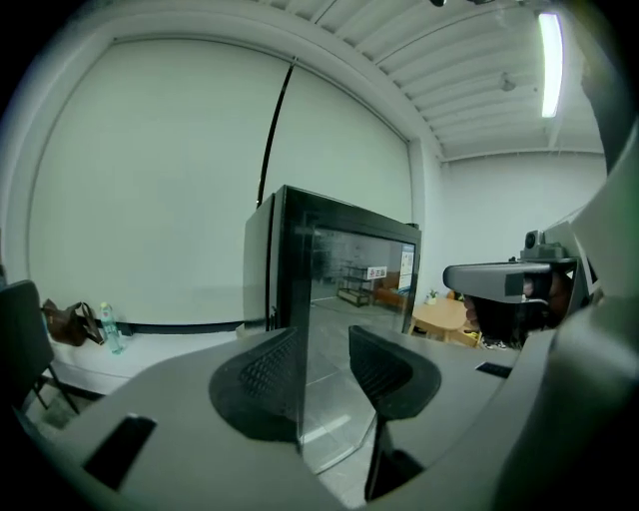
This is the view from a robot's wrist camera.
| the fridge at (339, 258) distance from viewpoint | 205 mm. |
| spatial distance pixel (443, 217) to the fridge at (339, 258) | 2803 mm. |
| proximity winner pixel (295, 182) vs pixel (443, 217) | Pixel (295, 182). |
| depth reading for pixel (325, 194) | 1032 mm. |
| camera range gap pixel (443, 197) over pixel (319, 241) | 1882 mm. |
